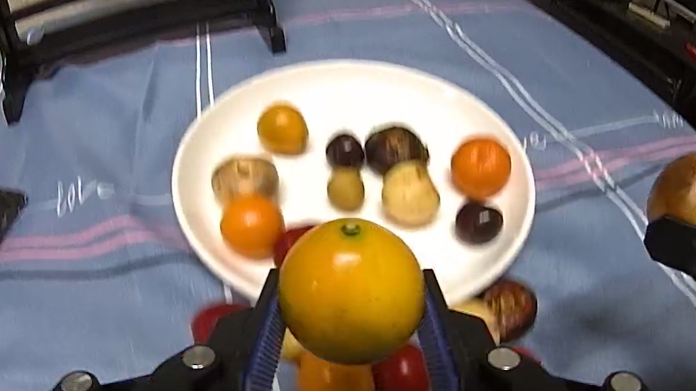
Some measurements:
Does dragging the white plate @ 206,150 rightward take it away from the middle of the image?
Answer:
no
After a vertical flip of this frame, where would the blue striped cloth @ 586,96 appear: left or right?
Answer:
right
